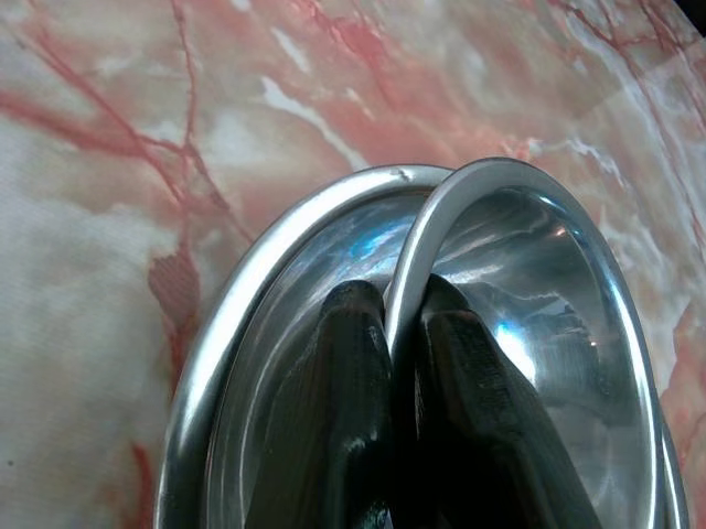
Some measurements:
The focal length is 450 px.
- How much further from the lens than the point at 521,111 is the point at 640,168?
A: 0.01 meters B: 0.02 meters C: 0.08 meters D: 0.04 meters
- C
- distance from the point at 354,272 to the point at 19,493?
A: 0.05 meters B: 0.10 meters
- B
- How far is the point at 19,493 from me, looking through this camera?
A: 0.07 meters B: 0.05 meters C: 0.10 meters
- C
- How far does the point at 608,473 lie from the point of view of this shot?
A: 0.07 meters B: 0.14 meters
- B
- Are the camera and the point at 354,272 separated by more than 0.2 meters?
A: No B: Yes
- A
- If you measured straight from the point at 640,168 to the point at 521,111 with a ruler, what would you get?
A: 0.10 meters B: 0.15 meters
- B
